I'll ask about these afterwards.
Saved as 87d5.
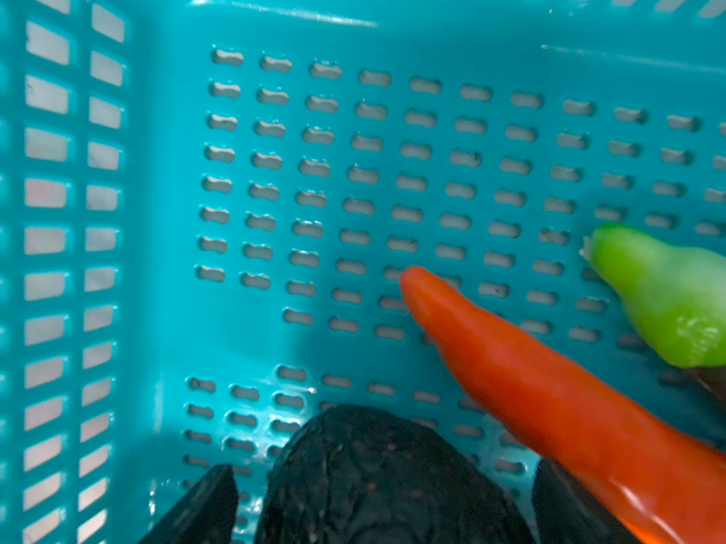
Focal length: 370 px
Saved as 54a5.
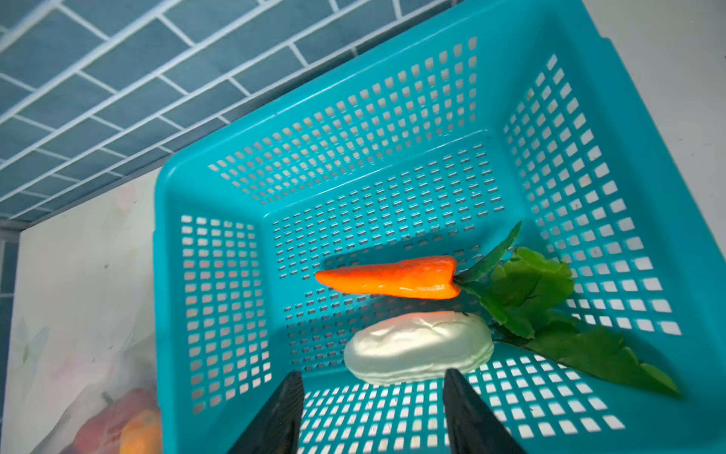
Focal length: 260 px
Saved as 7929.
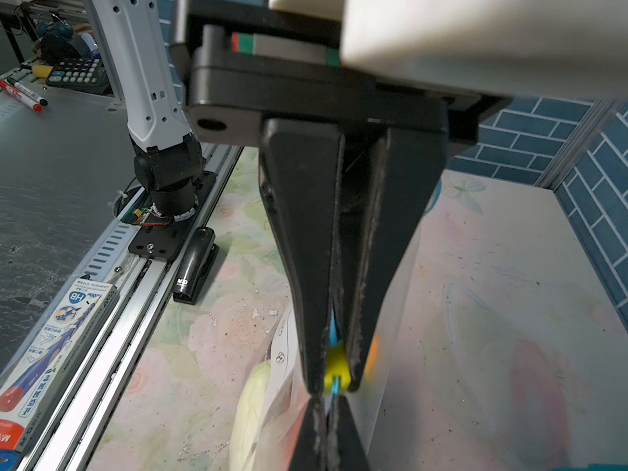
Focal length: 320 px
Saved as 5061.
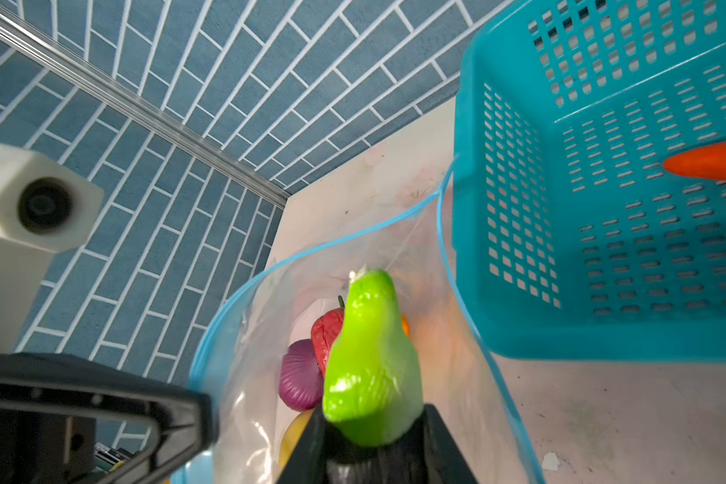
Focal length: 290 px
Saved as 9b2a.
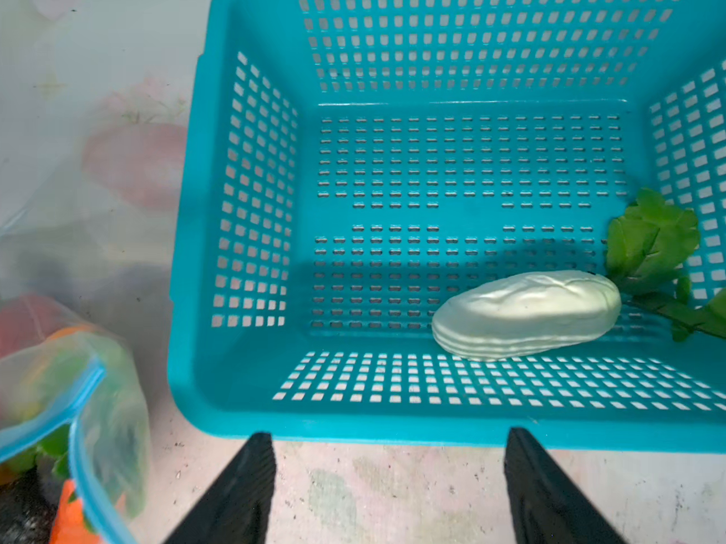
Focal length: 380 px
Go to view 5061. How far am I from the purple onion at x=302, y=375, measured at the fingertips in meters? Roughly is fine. Approximately 0.26 m
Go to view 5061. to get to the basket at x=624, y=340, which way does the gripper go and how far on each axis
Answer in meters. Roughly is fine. 0.10 m right, 0.01 m up, 0.02 m forward
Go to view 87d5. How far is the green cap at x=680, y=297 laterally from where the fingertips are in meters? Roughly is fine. 0.08 m right
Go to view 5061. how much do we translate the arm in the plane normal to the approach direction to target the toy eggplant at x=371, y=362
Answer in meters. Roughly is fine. 0.00 m right, 0.03 m up
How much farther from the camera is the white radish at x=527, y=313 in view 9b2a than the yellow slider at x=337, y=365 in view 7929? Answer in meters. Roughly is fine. 0.13 m
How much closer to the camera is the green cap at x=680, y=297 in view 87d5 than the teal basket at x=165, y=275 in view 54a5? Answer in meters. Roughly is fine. 0.13 m
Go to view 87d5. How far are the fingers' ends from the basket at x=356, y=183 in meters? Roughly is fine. Approximately 0.08 m
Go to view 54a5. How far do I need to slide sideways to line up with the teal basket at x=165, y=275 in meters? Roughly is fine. 0.18 m left
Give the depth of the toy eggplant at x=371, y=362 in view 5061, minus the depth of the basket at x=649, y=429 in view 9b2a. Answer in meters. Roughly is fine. -0.10 m
